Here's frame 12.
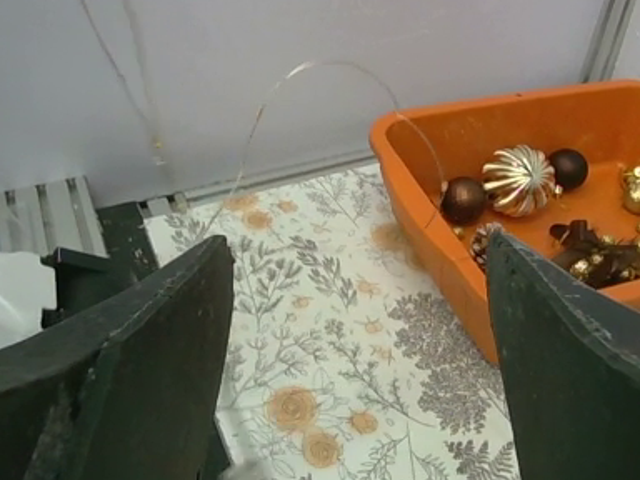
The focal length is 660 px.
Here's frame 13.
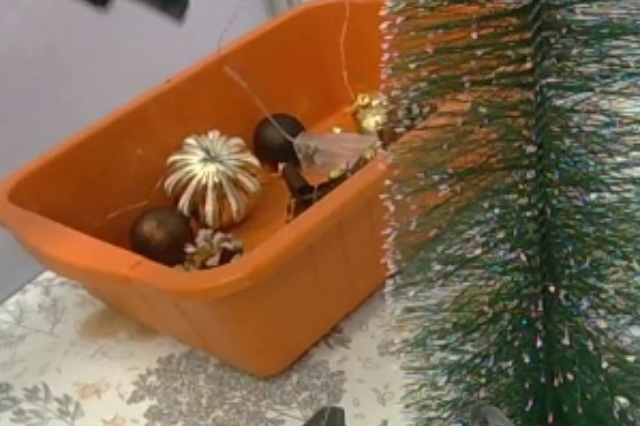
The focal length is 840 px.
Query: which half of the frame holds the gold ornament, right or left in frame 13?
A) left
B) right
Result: A
